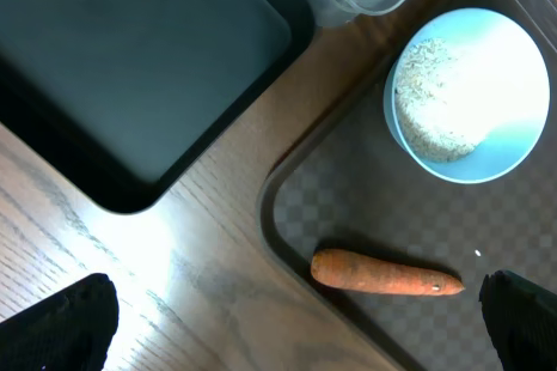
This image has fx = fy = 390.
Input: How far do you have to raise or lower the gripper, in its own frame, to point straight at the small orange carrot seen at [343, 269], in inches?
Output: 4.9 inches down
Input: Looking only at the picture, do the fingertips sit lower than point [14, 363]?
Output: No
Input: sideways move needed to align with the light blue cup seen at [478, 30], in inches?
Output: 5.2 inches to the right
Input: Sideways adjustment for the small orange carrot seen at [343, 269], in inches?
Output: 1.3 inches to the right
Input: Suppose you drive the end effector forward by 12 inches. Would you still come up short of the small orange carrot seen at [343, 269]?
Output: No
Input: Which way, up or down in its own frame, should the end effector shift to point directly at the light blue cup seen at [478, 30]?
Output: Up
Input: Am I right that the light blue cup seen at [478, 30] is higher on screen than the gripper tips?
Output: Yes
